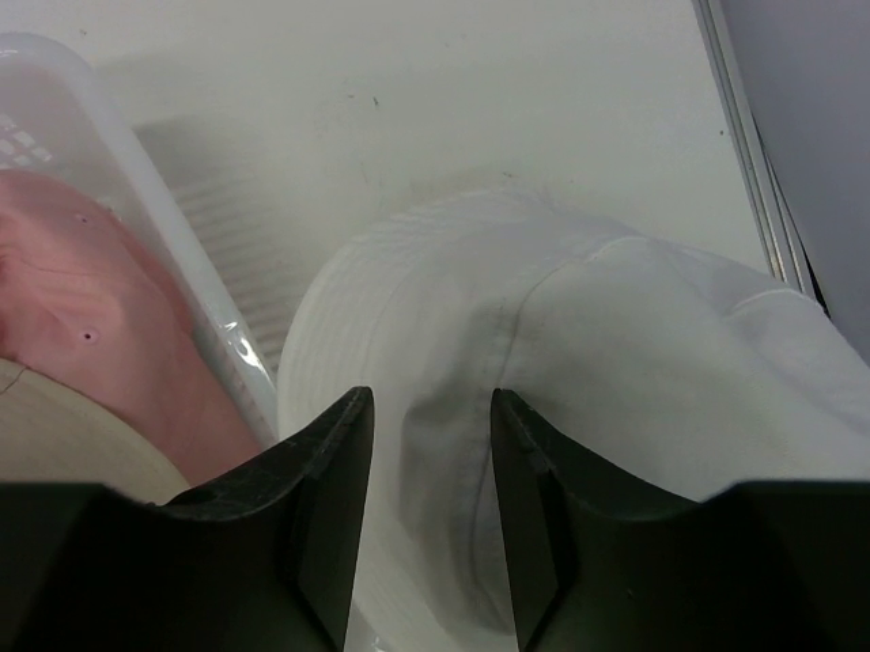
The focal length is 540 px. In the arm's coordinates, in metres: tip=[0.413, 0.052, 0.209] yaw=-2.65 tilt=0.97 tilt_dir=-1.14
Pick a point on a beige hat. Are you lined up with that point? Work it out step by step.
Beige hat: pixel (59, 435)
Spot straight below the gripper: (419, 390)
Offset right in the image: about -0.149 m
Offset up in the image: about -0.022 m
Image right, in the arm's axes = (cos(yaw), sin(yaw)) = (cos(-2.65), sin(-2.65)) = (-0.882, -0.472)
Image up, in the arm's axes = (-sin(yaw), cos(yaw)) = (0.472, -0.882)
Move = offset right * image right + offset up * image up = -0.149 * (-0.882, -0.472) + (-0.022) * (0.472, -0.882) = (0.121, 0.090) m
Goal = tip + move = (0.413, 0.052) + (0.121, 0.090) = (0.534, 0.142) m
Distance to move = sqrt(0.121^2 + 0.090^2) = 0.151 m
Lined up (within 0.02 m)? 0.151 >= 0.02, so no
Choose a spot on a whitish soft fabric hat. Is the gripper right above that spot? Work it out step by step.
Whitish soft fabric hat: pixel (693, 370)
Spot straight below the gripper: (419, 390)
Offset right in the image: about 0.079 m
Offset up in the image: about 0.006 m
Image right, in the arm's axes = (cos(yaw), sin(yaw)) = (cos(-2.65), sin(-2.65)) = (-0.882, -0.472)
Image up, in the arm's axes = (-sin(yaw), cos(yaw)) = (0.472, -0.882)
Move = offset right * image right + offset up * image up = 0.079 * (-0.882, -0.472) + 0.006 * (0.472, -0.882) = (-0.067, -0.043) m
Goal = tip + move = (0.413, 0.052) + (-0.067, -0.043) = (0.346, 0.009) m
Distance to move = sqrt((-0.067)^2 + (-0.043)^2) = 0.080 m
Lined up (within 0.02 m)? 0.080 >= 0.02, so no
